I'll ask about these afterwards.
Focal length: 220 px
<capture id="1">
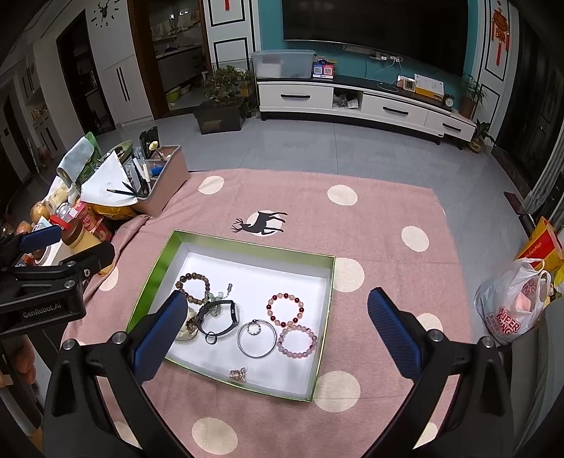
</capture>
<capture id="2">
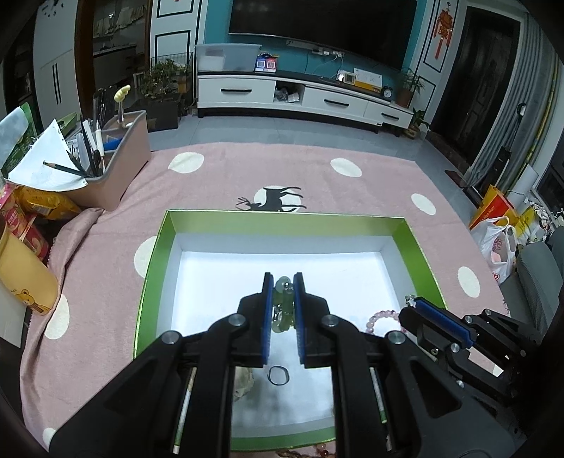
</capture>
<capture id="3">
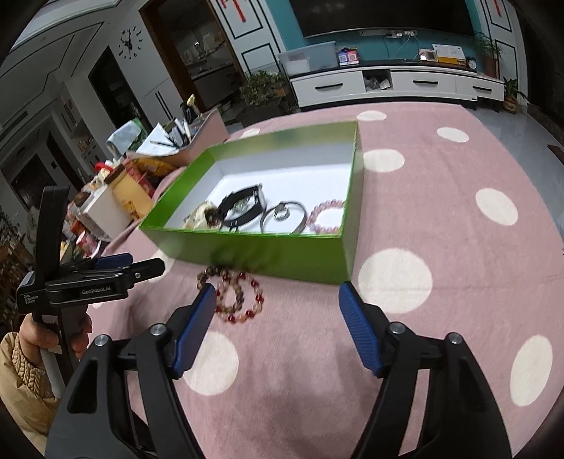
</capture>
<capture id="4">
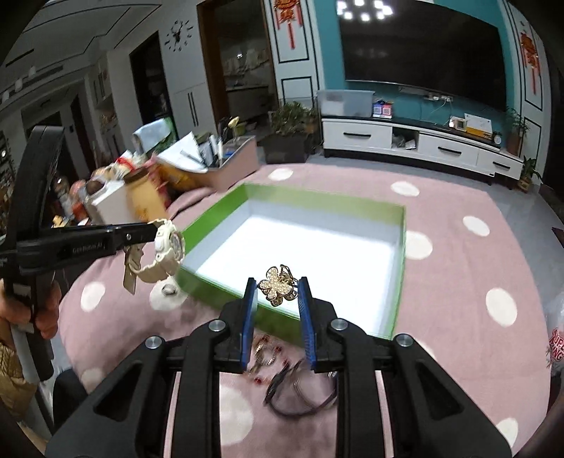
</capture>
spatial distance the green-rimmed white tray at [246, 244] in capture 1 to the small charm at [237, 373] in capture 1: 7.9 inches.
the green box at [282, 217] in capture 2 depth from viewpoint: 8.5 inches.
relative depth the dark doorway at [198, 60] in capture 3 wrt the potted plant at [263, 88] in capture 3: 49.4 inches.
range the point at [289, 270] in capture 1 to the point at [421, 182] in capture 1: 51.9 inches.
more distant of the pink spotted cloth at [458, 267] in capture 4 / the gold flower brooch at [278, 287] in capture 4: The pink spotted cloth.
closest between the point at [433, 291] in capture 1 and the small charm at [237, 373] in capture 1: The small charm at [237, 373] in capture 1.
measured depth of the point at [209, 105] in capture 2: 56.8 inches.
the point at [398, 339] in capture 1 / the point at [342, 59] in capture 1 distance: 81.2 inches.
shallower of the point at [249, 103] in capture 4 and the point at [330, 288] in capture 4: The point at [330, 288] in capture 4.
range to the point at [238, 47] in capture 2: 45.4 inches.
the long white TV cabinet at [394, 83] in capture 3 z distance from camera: 49.1 inches.
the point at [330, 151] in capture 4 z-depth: 71.5 inches.
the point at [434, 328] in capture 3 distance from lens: 5.2 inches.
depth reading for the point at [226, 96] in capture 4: 95.3 inches.
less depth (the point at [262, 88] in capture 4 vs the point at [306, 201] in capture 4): The point at [306, 201] in capture 4.
